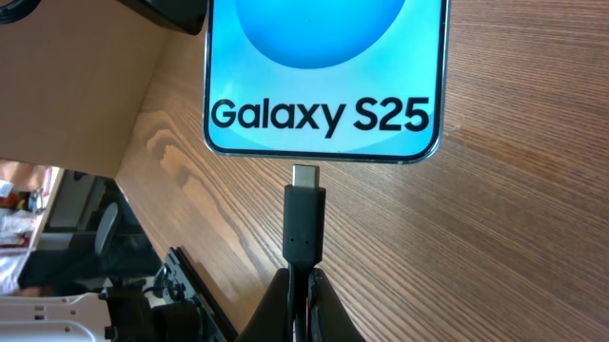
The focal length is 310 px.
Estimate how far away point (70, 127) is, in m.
0.701
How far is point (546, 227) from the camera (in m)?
0.235
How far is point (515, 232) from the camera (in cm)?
24.7
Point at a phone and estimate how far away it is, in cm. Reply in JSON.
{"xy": [326, 66], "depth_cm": 8.5}
